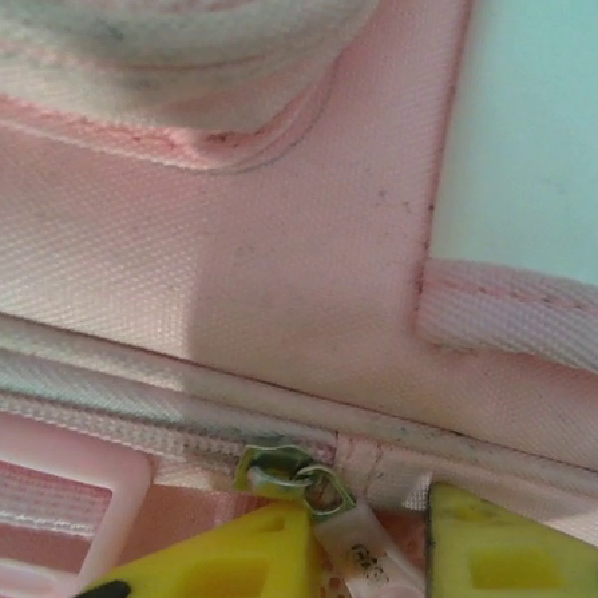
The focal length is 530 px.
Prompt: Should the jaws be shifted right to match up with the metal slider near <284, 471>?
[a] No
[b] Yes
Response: [a]

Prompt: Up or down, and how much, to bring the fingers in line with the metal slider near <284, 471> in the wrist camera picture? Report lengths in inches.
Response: Up 0.8 in.

